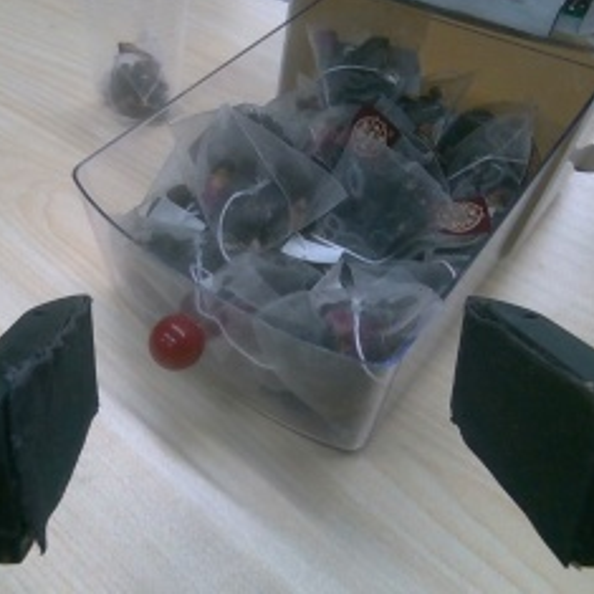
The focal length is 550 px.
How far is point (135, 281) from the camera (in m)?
0.19
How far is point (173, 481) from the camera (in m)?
0.17
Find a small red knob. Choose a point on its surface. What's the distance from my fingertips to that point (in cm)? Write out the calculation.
Where the fingertips would meet: pixel (267, 322), depth ≈ 11.2 cm
Small red knob: pixel (178, 342), depth ≈ 16.8 cm
Forward = object depth − fingertip depth = 16.8 − 11.2 = 5.6 cm
Right of the fingertips ≈ -2.3 cm
Down from the fingertips ≈ 0.9 cm
Total distance = √(forward² + right² + down²) = √(5.6² + (-2.3)² + 0.9²) = 6.1 cm
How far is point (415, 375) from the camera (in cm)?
20.9
